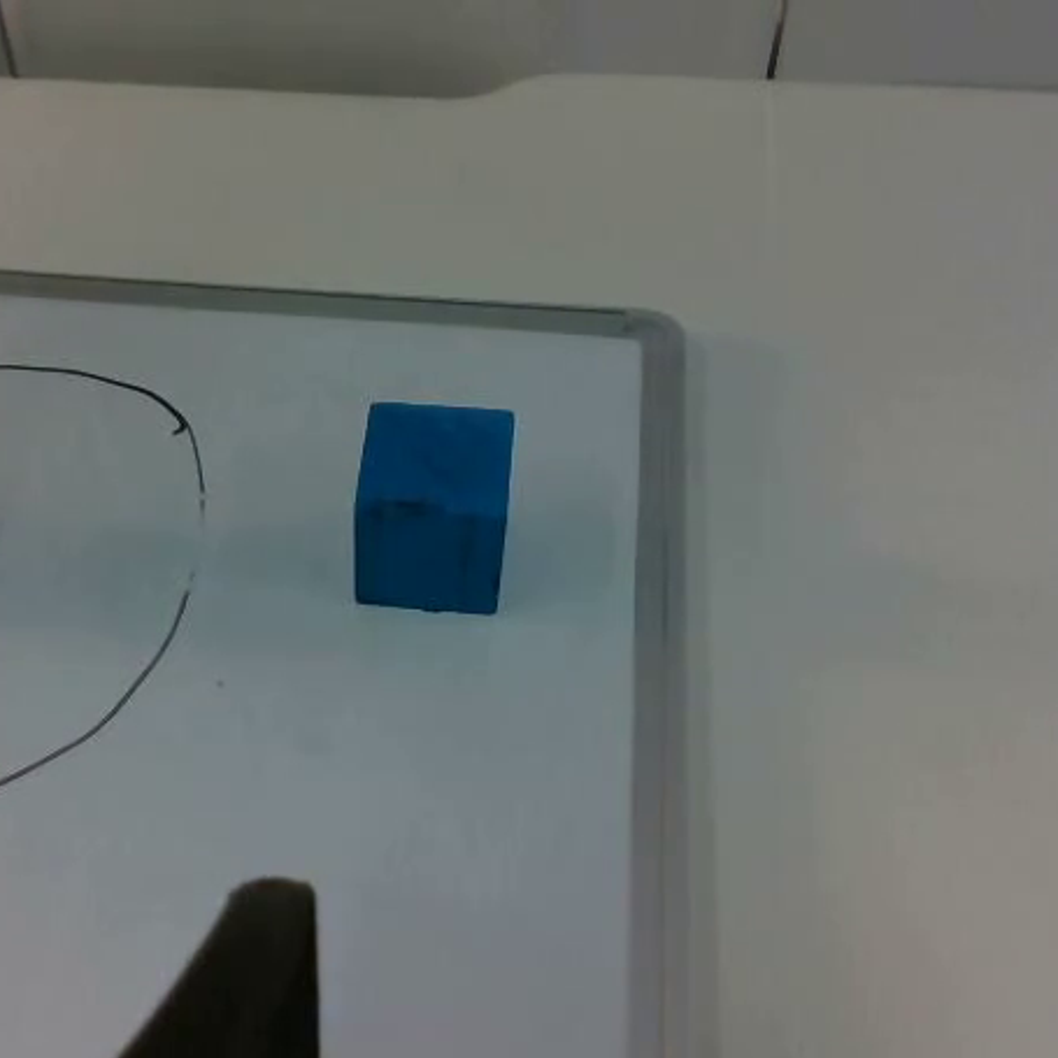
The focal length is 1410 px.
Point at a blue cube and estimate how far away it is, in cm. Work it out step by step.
Location: (438, 463)
Opposite edges: (423, 607), (439, 406)
Span in pixels = √((439 - 423)² + (607 - 406)²) = 202 px
Real span ≈ 6.8 cm
Distance = focal length · real span / span in pixels = 1410 · 6.8 / 202 = 47.5 cm
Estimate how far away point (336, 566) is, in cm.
49.7
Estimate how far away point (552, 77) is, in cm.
71.4
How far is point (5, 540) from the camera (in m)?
0.508
